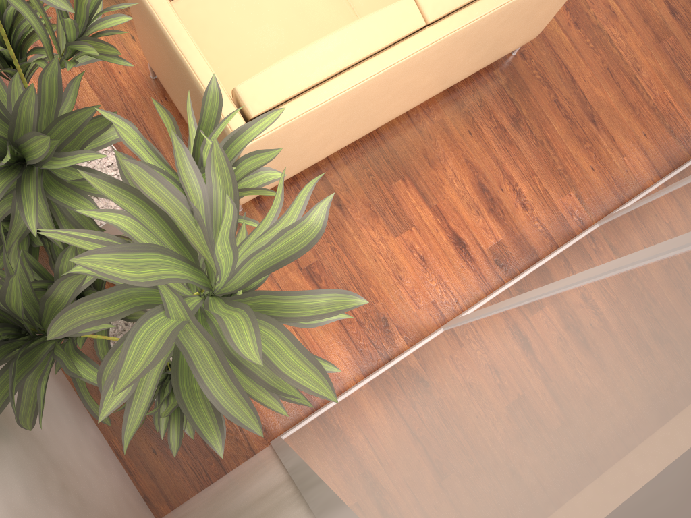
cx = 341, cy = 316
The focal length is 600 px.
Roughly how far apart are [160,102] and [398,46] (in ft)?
4.18

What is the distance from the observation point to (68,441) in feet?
7.10

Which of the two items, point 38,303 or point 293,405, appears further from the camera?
point 293,405

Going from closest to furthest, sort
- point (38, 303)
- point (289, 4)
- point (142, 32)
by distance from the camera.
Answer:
point (38, 303) → point (142, 32) → point (289, 4)

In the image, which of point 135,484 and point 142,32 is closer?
point 142,32

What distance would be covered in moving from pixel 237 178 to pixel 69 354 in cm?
67

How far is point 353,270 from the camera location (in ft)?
9.72

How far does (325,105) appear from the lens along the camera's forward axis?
7.29ft

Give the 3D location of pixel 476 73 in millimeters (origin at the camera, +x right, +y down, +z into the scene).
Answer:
(731, -1319, 3222)

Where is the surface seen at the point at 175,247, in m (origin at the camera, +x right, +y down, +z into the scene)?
(-0.30, -0.13, 1.07)

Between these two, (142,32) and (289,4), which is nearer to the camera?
(142,32)

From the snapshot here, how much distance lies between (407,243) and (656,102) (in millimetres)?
1723

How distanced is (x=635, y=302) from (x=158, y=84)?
2572mm

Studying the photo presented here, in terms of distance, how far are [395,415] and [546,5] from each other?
2177mm

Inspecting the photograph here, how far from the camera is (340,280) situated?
9.66ft

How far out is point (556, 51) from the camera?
3.32m

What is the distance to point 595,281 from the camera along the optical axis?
158 centimetres

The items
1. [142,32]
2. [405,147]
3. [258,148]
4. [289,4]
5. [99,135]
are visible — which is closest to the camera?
[99,135]

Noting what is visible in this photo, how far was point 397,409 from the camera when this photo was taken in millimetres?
1583

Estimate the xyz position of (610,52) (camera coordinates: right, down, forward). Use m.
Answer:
(1.53, -1.50, 3.38)

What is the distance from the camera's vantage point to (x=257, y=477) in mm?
2025

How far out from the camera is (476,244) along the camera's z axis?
3.09 metres

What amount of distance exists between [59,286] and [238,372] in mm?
631
